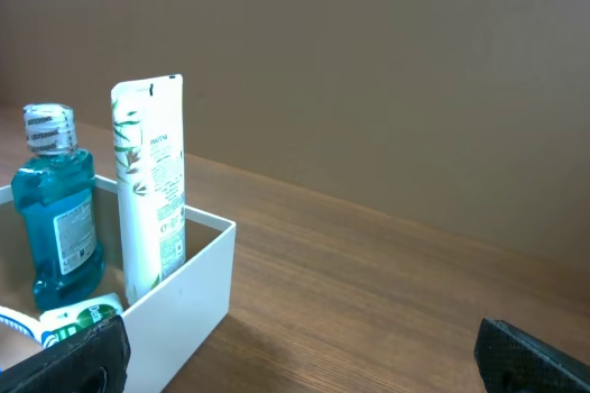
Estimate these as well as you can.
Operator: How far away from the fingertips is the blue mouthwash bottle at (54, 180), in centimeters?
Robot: About 26.3 centimeters from the blue mouthwash bottle at (54, 180).
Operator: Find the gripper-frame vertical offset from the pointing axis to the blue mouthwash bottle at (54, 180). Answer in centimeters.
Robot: The TCP, moving up or down in the gripper frame to center on the blue mouthwash bottle at (54, 180), needs to go 2.6 centimeters down.
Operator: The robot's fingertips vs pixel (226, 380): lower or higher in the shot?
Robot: The robot's fingertips are higher in the shot.
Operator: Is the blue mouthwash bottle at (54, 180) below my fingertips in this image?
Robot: No.
